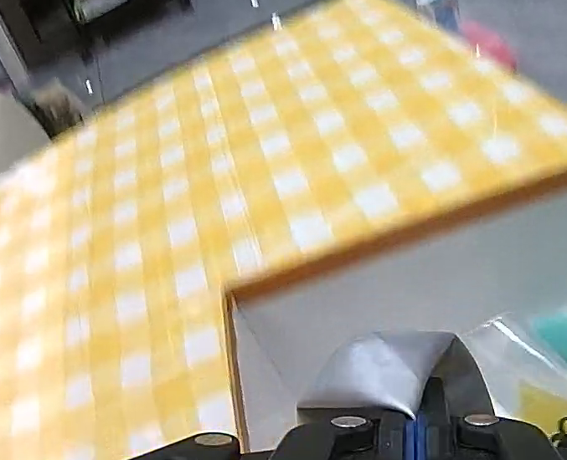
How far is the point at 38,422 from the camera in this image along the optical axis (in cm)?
43.8

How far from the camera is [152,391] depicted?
0.420 meters

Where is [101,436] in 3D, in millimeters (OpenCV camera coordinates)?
(-132, 140, 408)

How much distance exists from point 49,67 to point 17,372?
204.2cm

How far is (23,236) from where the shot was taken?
2.064 feet

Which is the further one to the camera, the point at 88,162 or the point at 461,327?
the point at 88,162

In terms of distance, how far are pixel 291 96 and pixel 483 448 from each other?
565mm

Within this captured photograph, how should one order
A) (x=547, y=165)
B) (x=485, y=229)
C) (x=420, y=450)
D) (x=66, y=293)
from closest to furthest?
(x=420, y=450) < (x=485, y=229) < (x=547, y=165) < (x=66, y=293)

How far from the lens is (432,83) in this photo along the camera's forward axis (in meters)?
0.564

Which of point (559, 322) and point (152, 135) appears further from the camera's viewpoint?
point (152, 135)

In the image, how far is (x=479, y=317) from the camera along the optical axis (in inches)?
13.42

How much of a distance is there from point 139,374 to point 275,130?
27.1cm

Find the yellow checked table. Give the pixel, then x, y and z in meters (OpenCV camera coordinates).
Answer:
[218, 154], at (-0.064, -0.072, 0.600)

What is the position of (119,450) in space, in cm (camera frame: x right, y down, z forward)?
(-11.6, 14.5, 39.5)

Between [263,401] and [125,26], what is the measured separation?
2.143 m

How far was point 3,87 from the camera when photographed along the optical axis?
2.206 metres

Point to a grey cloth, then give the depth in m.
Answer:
(384, 369), 0.121 m

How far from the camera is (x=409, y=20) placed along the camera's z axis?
2.201 ft

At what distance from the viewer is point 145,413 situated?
0.408 m
